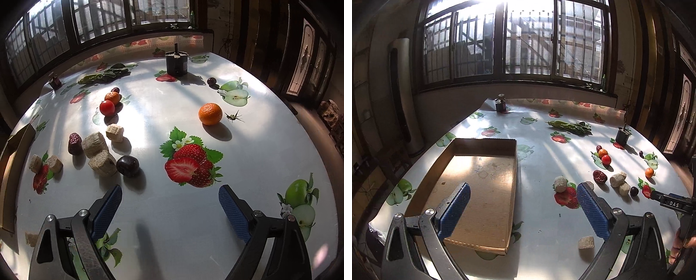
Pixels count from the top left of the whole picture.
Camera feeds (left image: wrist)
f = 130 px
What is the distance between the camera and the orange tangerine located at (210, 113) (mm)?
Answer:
Close to 172 millimetres.
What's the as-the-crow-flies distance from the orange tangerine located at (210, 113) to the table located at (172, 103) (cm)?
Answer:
Estimated: 8.6 centimetres.
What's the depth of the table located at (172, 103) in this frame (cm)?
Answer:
About 23.1 centimetres.
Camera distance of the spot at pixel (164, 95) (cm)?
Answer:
I'd say 25.1 centimetres.
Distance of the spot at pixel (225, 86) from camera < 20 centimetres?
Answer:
No.
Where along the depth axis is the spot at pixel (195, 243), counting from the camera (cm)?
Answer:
10.2 centimetres from the camera.
